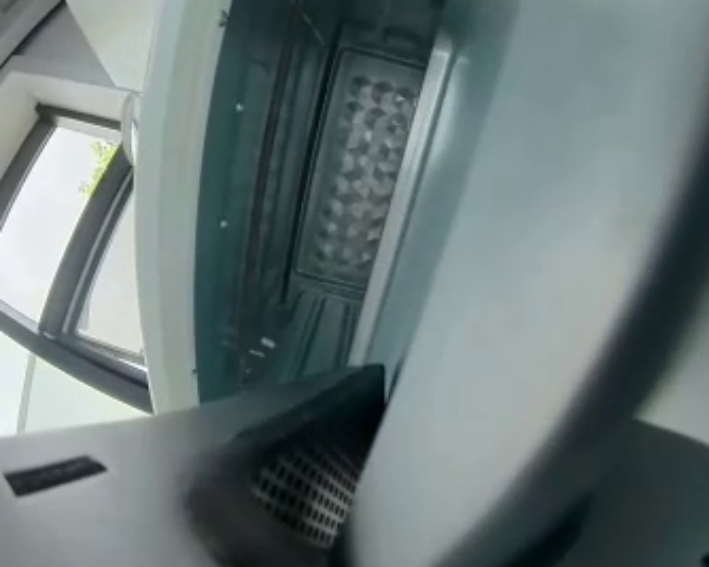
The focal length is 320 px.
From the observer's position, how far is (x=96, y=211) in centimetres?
110.1

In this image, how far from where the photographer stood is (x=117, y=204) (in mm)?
1148

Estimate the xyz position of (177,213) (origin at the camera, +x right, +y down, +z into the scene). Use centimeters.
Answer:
(-8.5, -3.0, 14.2)

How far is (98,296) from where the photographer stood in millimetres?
1130

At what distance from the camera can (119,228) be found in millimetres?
1167

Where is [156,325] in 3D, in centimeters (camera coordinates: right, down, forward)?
(-10.6, 2.6, 16.3)

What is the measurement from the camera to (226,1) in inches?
4.16

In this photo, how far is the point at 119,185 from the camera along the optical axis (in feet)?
3.729

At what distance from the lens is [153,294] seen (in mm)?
153

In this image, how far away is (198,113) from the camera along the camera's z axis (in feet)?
0.417

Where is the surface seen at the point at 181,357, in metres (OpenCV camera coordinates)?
(-0.100, 0.046, 0.181)

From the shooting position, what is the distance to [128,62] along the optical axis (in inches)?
29.20
